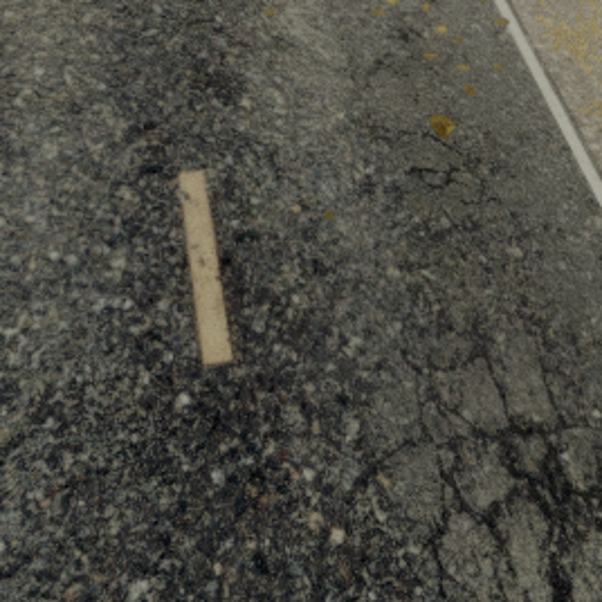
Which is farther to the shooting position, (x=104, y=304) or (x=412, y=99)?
(x=412, y=99)

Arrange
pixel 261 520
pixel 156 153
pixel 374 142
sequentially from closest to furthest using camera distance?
pixel 261 520
pixel 156 153
pixel 374 142

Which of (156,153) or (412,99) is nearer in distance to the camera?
(156,153)

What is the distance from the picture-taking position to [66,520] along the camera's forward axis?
447 cm

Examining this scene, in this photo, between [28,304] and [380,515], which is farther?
[28,304]

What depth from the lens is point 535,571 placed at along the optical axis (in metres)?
4.64

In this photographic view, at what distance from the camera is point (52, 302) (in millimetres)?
5002

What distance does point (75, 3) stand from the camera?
245 inches

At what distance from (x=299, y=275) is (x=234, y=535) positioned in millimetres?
1677

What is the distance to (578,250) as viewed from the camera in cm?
592

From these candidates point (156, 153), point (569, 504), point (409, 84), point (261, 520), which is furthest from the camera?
point (409, 84)

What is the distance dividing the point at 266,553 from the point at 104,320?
171cm

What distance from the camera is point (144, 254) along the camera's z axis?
5.23 m

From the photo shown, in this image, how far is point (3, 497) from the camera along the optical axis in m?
4.49

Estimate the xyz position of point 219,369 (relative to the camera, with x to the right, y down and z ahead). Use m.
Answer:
(-0.46, 0.38, 4.93)

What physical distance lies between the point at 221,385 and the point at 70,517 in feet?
3.25

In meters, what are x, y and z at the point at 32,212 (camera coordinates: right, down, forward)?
(-1.72, -0.64, 5.26)

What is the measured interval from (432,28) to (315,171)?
2.42 m

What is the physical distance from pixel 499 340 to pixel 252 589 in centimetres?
225

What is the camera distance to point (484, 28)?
716 cm

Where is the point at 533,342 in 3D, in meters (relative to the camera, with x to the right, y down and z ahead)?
(1.76, 0.32, 5.40)

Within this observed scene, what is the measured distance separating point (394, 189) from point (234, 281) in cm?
151

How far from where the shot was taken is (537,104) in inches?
266
